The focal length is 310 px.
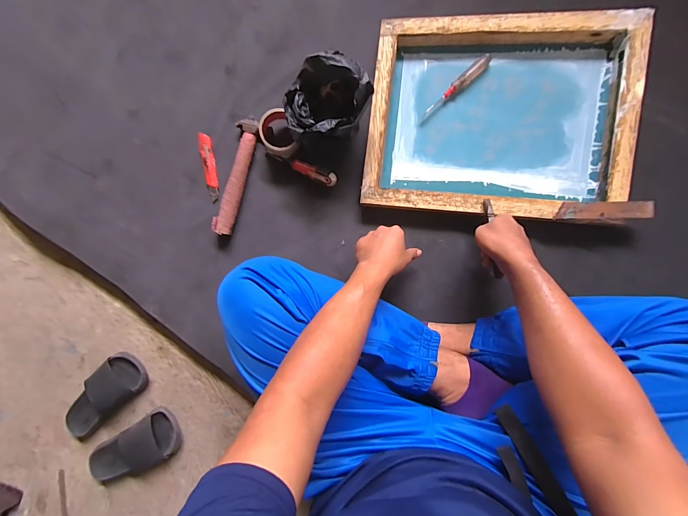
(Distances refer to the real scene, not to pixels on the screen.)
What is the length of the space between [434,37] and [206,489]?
0.791 meters

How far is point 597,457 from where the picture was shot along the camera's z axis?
0.299m

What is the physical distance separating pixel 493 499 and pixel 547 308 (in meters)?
0.234

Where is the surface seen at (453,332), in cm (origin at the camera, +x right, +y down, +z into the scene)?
(20.5, 14.0, 59.1)

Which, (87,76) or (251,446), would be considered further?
(87,76)

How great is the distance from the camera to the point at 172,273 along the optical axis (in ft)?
2.488

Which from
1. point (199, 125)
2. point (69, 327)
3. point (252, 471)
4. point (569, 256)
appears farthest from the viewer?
point (69, 327)

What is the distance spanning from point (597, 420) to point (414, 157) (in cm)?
51.9

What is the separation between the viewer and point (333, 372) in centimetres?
40.7

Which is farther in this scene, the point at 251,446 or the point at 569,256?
the point at 569,256

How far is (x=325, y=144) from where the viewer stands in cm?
66.6

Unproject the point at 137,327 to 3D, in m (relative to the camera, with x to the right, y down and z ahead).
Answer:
(-0.522, 0.177, 0.797)

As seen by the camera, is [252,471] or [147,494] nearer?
[252,471]

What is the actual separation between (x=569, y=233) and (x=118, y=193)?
1.008 meters

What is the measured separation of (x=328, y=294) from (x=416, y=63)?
514mm

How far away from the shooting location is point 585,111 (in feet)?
1.939

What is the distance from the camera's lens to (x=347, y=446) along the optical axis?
0.489 meters

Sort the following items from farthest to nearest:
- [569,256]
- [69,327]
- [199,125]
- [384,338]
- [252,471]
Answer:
1. [69,327]
2. [199,125]
3. [569,256]
4. [384,338]
5. [252,471]

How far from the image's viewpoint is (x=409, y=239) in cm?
65.8

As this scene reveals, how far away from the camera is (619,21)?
552 millimetres

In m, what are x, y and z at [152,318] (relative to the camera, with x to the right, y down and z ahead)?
(-0.474, 0.150, 0.778)

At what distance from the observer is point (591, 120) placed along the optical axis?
23.23 inches

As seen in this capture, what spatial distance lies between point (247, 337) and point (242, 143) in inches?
17.44
